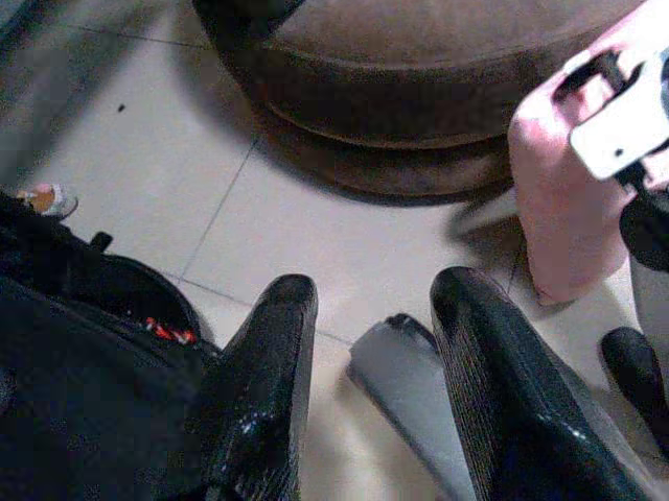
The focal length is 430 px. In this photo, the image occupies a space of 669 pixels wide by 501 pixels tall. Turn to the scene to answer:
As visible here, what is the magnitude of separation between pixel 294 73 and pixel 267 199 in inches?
13.05

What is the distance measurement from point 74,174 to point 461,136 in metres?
0.833

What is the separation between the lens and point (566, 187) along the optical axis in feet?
1.448

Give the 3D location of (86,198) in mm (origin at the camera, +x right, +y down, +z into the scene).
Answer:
(-540, -104, 901)

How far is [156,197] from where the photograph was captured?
0.875 metres

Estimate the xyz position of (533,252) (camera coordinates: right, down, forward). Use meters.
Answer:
(0.269, 0.007, 0.583)

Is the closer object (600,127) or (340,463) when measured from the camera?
(600,127)

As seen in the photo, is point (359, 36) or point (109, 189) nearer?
point (359, 36)

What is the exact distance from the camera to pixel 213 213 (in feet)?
2.754

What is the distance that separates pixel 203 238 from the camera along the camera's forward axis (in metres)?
0.821

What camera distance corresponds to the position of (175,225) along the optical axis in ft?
2.760

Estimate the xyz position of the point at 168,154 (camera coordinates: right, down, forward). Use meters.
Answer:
(-0.366, -0.199, 0.911)

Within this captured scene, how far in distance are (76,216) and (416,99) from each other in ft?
2.490

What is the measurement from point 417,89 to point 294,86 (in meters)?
0.169

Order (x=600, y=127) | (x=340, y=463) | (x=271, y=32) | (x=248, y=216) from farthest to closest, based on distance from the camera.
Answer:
(x=248, y=216)
(x=340, y=463)
(x=271, y=32)
(x=600, y=127)

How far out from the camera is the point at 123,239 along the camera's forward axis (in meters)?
0.848

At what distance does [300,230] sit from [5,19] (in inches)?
41.31

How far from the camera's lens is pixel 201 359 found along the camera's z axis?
1.850ft

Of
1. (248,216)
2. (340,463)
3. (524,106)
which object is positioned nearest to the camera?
(524,106)

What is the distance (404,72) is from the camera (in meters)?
0.469

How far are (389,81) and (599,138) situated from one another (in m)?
0.243

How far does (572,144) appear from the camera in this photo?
12.76 inches
